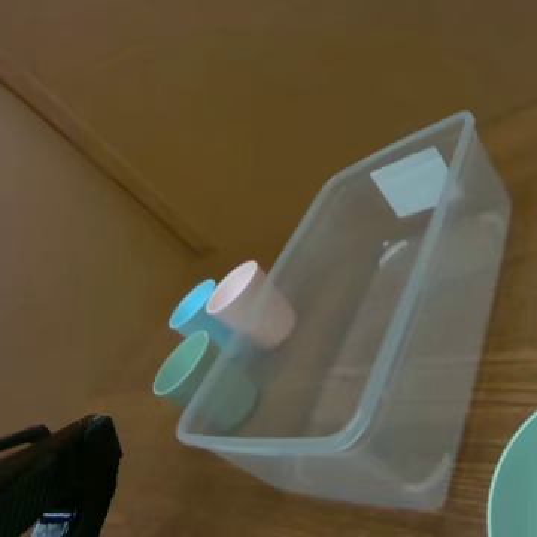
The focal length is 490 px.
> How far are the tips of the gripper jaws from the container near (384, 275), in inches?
16.6 inches.
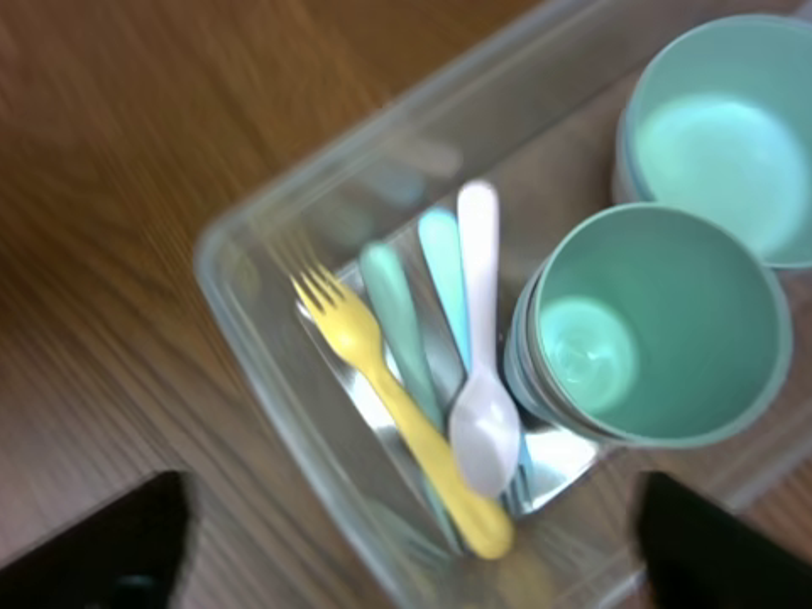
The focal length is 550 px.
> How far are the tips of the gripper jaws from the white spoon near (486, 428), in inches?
6.6 inches.
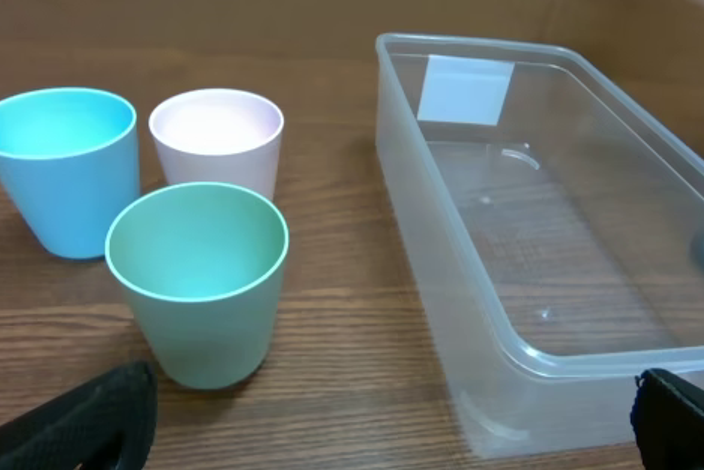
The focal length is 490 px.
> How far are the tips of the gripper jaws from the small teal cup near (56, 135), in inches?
11.8 inches.
